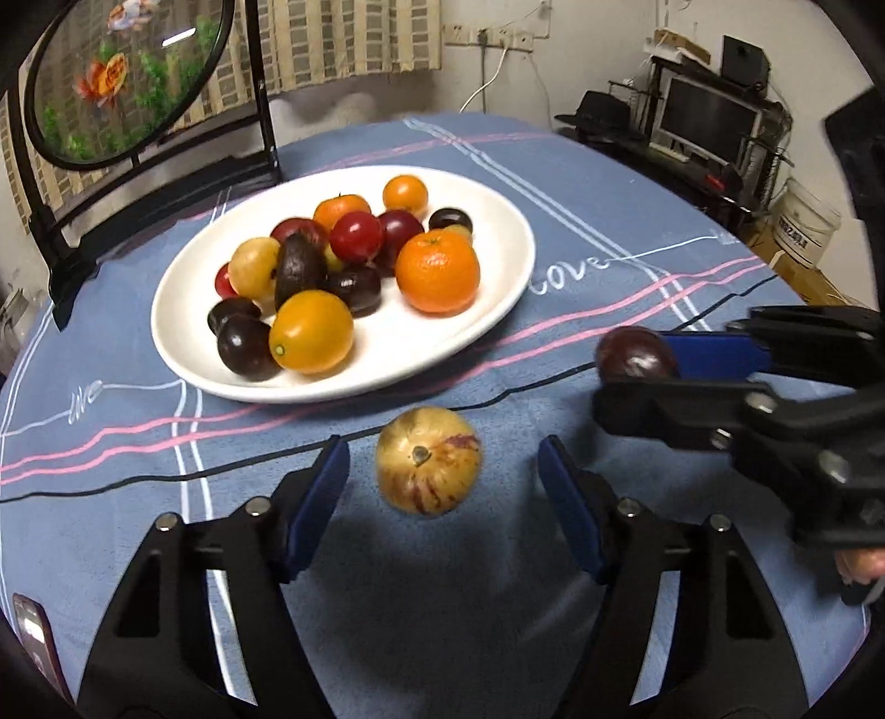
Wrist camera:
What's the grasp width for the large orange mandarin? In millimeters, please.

43 millimeters

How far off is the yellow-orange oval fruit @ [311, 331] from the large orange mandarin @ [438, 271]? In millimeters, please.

67 millimeters

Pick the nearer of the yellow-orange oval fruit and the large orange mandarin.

the yellow-orange oval fruit

